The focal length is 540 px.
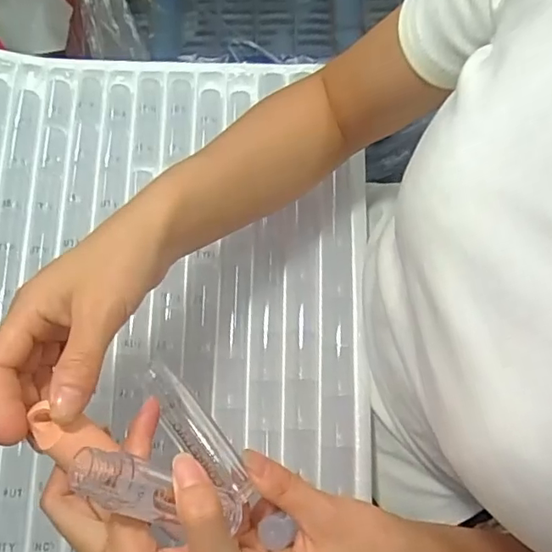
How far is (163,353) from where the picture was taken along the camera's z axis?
41.1 cm

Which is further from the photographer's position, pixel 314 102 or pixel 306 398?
pixel 306 398

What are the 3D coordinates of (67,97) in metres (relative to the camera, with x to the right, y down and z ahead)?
(-0.185, -0.157, 0.464)

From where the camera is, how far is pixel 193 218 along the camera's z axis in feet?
0.99

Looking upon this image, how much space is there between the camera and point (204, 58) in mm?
819

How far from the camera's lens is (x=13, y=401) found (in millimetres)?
239

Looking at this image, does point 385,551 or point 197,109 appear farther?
point 197,109

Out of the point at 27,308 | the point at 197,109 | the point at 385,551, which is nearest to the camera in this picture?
the point at 27,308

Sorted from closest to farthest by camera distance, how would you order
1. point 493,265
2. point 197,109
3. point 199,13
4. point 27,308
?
point 493,265
point 27,308
point 197,109
point 199,13

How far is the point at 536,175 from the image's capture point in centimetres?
21.2

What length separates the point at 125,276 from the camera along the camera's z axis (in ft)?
0.84

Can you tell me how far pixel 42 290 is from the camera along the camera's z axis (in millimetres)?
249

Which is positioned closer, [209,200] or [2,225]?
[209,200]

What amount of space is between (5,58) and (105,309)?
1.087ft

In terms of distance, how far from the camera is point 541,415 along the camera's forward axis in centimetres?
20.8

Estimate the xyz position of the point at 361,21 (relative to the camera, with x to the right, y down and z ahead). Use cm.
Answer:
(12.3, -38.2, 85.7)

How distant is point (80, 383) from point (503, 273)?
0.604ft

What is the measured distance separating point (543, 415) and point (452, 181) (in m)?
0.10

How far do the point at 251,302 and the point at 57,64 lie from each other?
273mm

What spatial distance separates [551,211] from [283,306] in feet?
0.83

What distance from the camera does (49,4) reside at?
0.79m

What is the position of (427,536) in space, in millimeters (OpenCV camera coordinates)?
(79, 138, 292)

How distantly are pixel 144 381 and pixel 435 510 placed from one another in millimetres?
246
